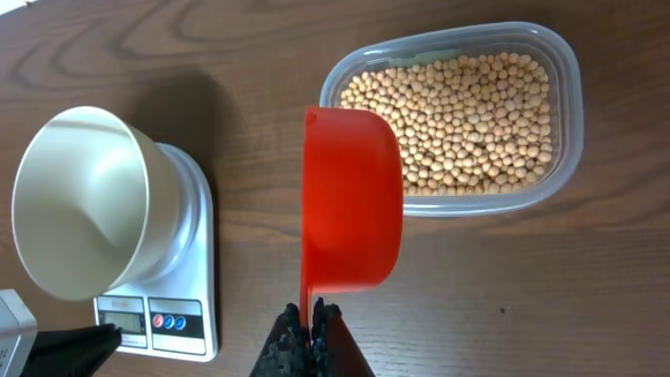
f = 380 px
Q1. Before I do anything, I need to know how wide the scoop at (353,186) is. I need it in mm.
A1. 28

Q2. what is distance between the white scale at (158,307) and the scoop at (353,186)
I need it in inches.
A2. 13.3

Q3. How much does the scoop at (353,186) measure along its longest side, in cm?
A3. 5.3

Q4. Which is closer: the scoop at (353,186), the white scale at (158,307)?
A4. scoop

